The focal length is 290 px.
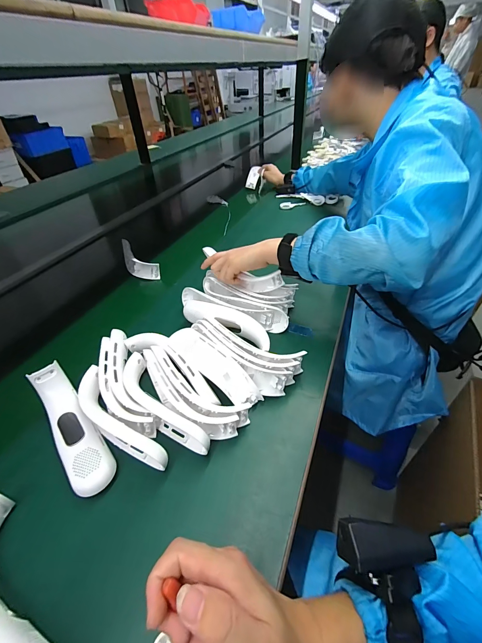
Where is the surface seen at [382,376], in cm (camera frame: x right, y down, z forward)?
(33.1, 13.0, 67.6)

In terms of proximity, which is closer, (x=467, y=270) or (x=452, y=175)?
(x=452, y=175)

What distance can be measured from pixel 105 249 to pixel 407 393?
1540 mm

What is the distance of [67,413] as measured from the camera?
0.42 metres

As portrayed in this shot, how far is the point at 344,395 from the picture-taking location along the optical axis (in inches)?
29.48

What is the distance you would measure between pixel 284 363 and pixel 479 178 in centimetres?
47.6

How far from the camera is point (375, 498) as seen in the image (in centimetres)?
98.4

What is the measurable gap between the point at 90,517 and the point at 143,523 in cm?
6.5

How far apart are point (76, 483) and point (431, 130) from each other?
693mm

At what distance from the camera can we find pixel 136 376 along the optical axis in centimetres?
44.6

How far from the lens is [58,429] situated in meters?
0.40

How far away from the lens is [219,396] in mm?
404

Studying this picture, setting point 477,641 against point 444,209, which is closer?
point 477,641

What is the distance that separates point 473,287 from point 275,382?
49.1cm

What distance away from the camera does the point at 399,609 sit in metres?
0.21

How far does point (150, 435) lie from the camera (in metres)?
0.40

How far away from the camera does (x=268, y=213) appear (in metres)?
1.05

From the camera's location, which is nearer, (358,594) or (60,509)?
(358,594)

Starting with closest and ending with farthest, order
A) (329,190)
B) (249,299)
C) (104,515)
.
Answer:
1. (104,515)
2. (249,299)
3. (329,190)

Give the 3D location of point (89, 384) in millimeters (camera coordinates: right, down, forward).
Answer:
(-224, 93, 426)

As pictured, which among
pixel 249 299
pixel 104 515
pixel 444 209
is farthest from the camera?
pixel 249 299

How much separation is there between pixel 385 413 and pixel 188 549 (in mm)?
631

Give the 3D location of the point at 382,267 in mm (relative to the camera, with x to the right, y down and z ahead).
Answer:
(198, -76, 404)
